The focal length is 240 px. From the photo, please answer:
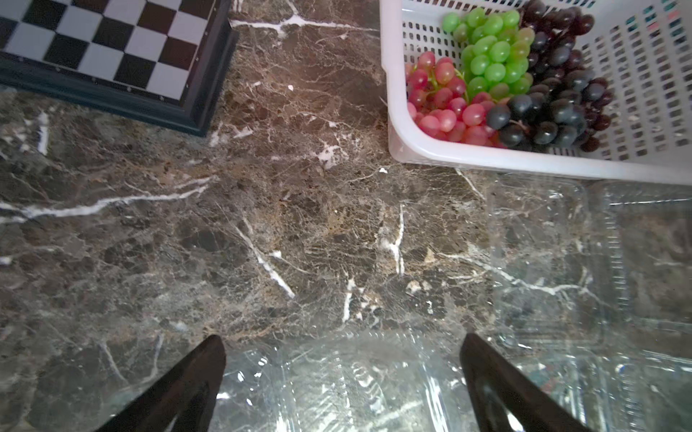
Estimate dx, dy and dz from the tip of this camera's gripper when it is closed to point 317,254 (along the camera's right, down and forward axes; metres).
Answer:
(-0.022, -0.008, 0.147)

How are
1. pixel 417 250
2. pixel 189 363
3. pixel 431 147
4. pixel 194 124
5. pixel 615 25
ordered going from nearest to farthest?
pixel 189 363 < pixel 431 147 < pixel 194 124 < pixel 417 250 < pixel 615 25

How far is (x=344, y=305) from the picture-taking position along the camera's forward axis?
0.238m

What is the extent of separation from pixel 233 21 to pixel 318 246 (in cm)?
25.9

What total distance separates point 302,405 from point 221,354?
0.165 m

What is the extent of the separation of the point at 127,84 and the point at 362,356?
31.0cm

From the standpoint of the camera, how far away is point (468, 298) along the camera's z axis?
261 millimetres

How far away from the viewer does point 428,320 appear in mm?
249

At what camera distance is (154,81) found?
0.212 m

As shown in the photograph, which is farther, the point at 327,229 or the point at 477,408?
the point at 327,229

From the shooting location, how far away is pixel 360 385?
227 millimetres

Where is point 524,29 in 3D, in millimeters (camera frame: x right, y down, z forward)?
(190, -174, 249)

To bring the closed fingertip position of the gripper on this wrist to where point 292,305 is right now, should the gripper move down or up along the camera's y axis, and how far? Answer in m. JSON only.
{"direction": "down", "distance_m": 0.034}

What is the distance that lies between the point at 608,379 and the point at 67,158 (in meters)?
0.594

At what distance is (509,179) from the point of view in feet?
0.977

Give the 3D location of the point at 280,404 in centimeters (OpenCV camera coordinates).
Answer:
(-5.2, 16.1, 21.3)

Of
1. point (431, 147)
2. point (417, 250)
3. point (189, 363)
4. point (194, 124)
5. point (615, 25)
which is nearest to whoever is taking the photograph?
point (189, 363)

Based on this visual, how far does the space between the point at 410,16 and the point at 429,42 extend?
4.0cm

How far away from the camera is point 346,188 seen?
0.854ft

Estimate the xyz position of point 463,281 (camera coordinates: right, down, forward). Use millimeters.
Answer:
(134, 73, 263)

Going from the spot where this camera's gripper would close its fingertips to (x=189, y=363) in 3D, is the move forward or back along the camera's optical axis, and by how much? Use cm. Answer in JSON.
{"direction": "back", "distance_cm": 1.7}

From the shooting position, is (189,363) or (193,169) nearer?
(189,363)

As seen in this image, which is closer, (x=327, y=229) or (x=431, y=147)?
(x=431, y=147)

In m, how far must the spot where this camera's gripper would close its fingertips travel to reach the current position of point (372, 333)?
0.159

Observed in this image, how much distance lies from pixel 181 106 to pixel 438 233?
0.276 metres

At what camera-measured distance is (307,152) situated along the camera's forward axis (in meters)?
0.260

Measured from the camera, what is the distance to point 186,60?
0.724 ft
